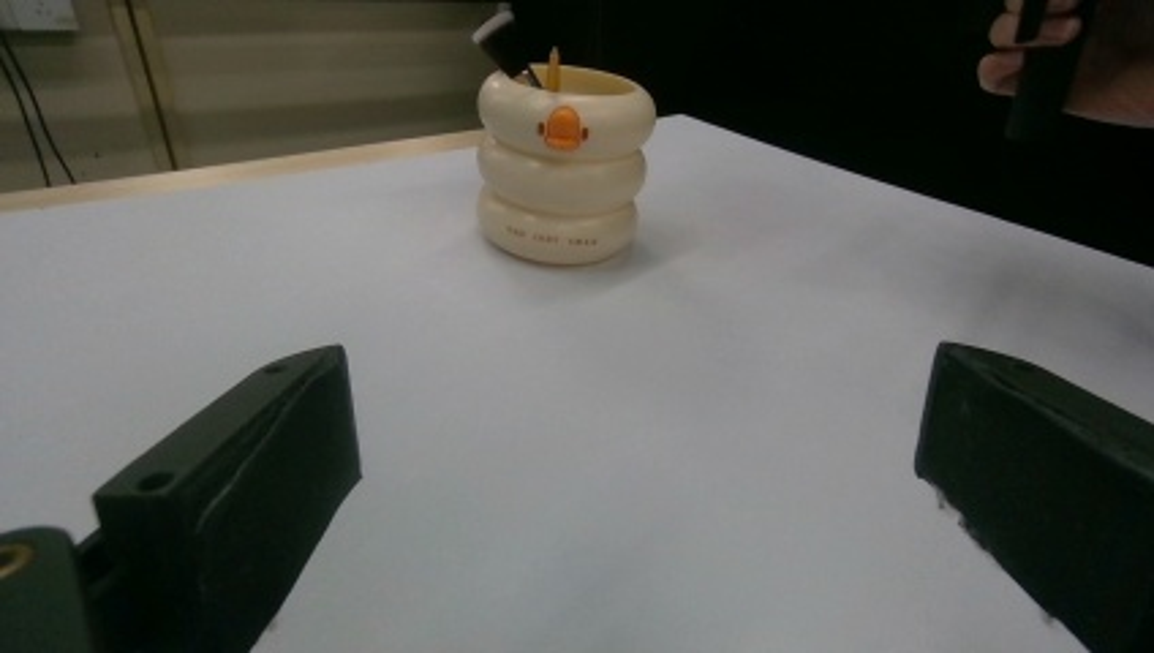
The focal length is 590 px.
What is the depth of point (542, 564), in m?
0.189
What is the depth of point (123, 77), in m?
1.209
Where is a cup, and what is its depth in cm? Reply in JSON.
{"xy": [567, 134], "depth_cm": 30.5}
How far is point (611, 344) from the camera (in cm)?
29.6
